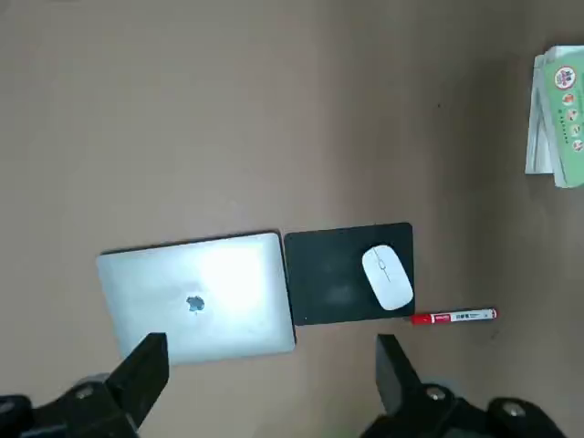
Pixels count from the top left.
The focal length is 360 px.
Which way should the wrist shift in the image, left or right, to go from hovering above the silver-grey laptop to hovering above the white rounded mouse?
right

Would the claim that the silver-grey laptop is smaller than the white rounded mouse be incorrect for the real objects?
yes

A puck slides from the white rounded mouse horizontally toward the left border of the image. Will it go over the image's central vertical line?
yes

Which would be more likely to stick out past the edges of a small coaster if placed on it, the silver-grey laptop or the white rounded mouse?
the silver-grey laptop

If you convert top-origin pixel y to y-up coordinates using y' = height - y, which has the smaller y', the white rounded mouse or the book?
the white rounded mouse

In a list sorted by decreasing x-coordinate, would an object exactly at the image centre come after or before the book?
after

